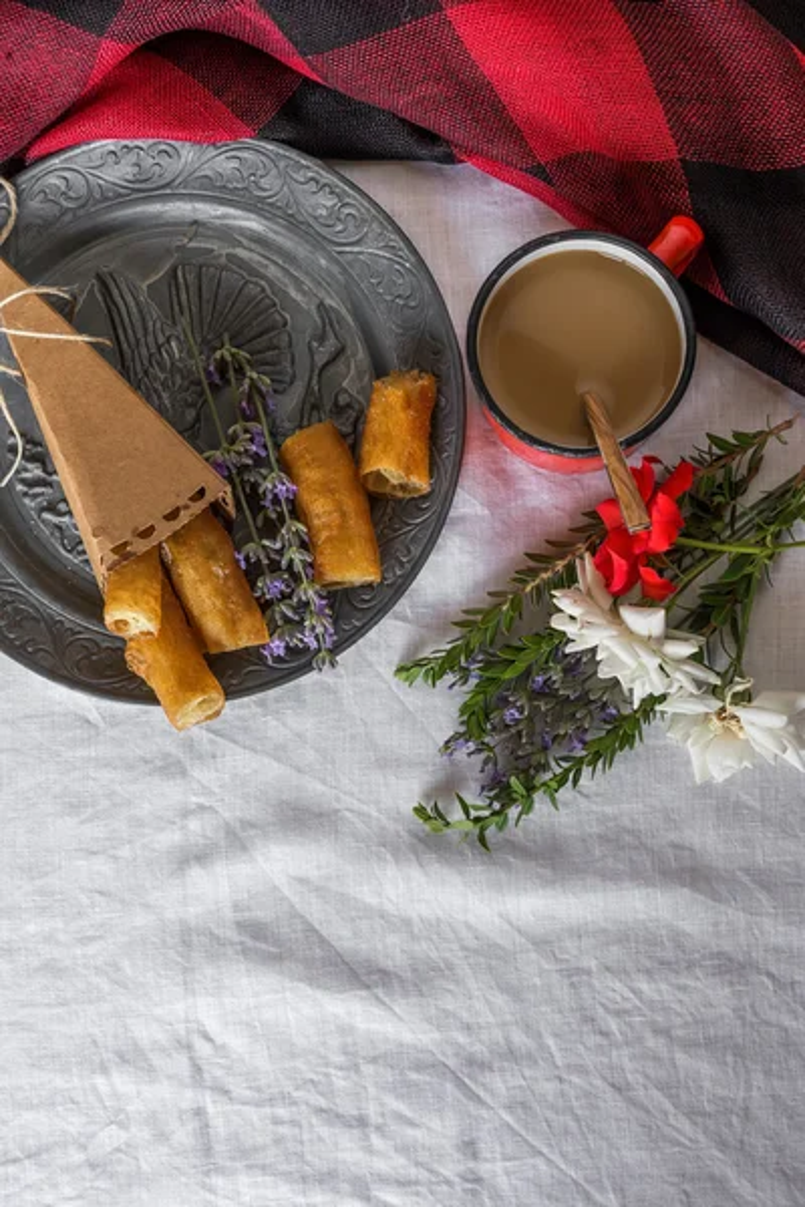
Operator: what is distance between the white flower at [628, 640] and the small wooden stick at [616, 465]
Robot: roughly 6.5 centimeters
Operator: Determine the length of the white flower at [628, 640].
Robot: roughly 6.3 centimeters
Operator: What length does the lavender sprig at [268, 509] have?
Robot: roughly 13.4 centimeters
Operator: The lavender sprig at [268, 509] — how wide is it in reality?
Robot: roughly 2.0 centimeters
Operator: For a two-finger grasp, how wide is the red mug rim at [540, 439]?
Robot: roughly 8.8 centimeters
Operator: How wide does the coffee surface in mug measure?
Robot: roughly 7.7 centimeters
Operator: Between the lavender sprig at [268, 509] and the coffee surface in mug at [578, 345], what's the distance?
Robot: roughly 13.9 centimeters
